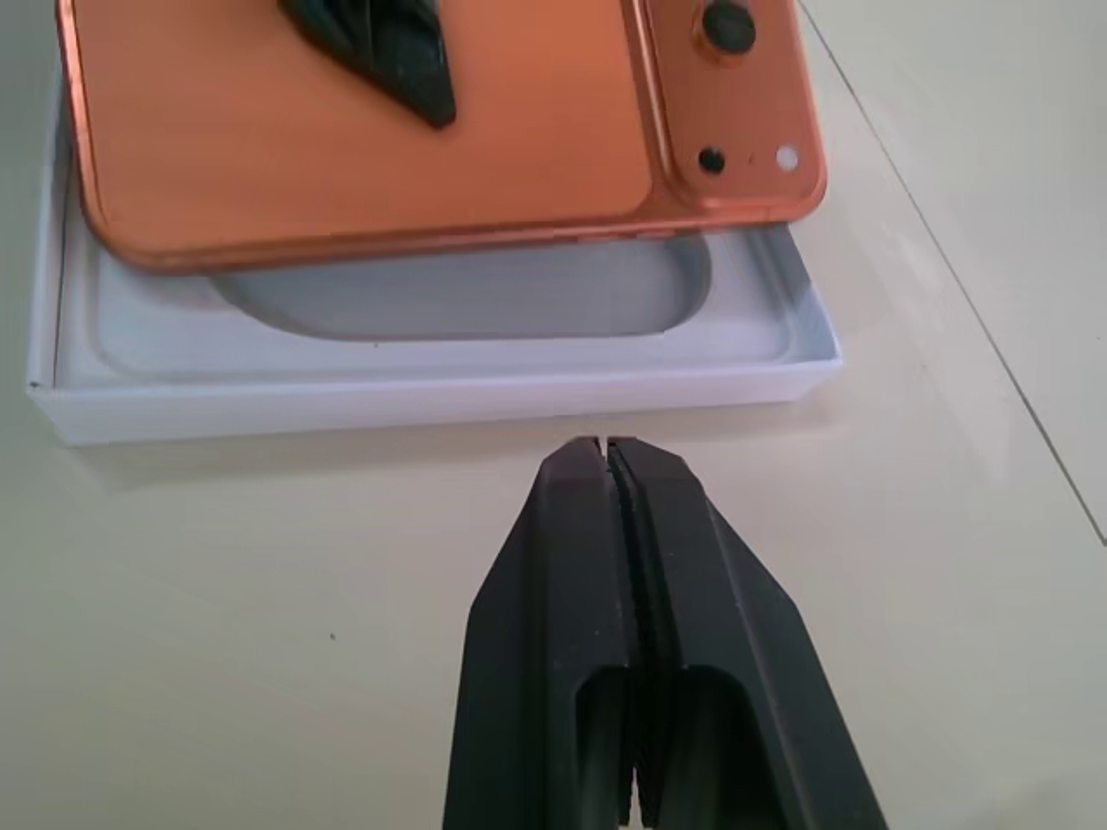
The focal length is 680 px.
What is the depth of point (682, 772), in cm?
6.3
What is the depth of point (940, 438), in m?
0.222
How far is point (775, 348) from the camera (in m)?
0.212
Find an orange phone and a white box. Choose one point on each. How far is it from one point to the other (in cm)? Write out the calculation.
Orange phone: pixel (616, 116), depth ≈ 18.3 cm
White box: pixel (697, 320), depth ≈ 20.5 cm
Gap across the image ≈ 5.9 cm
Depth gap = 20.5 − 18.3 = 2.2 cm
Distance = √(gap across the image² + depth gap²) = √(5.9² + 2.2²) = 6.3 cm
